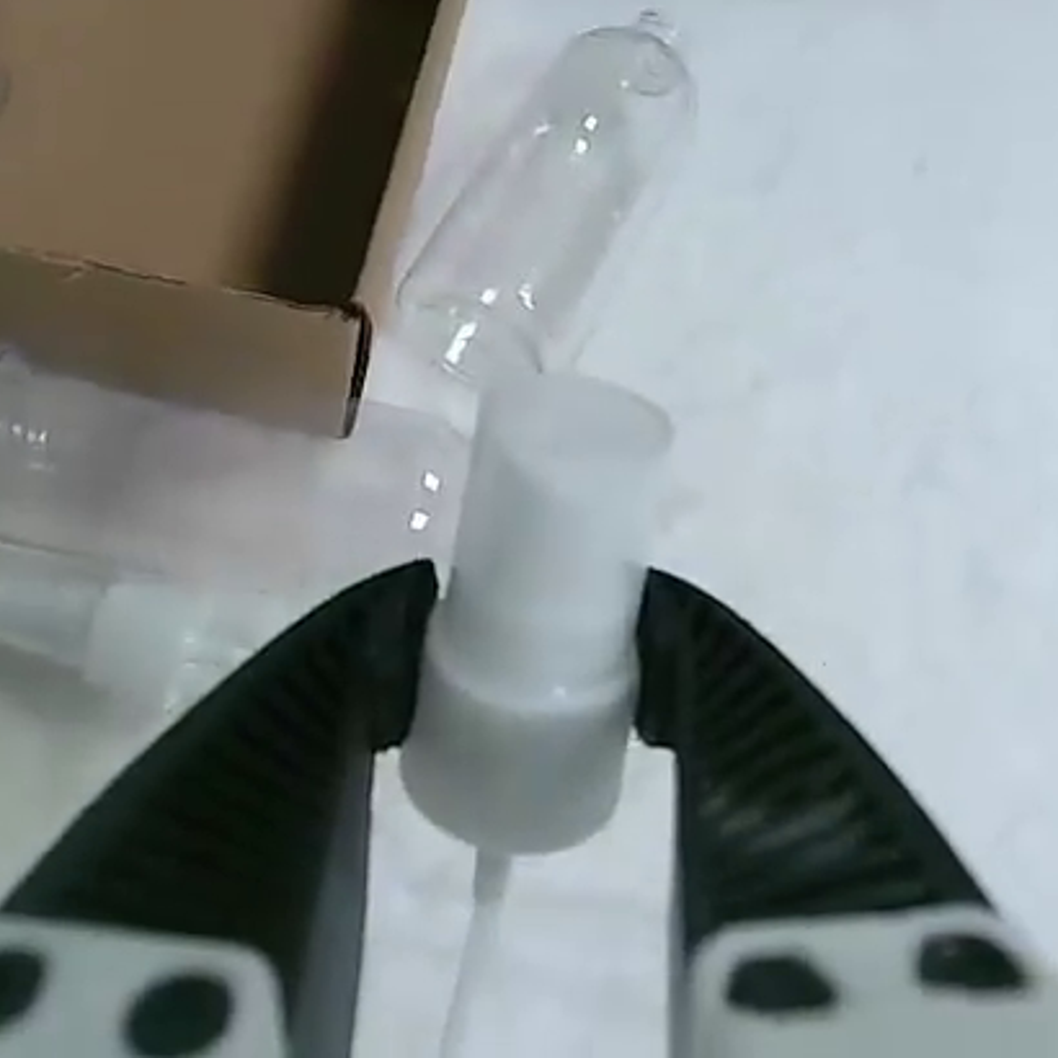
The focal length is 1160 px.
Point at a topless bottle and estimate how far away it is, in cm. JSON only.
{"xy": [553, 207], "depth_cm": 29.2}
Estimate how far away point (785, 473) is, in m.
0.278
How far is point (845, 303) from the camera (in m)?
0.304
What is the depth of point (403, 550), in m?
0.249
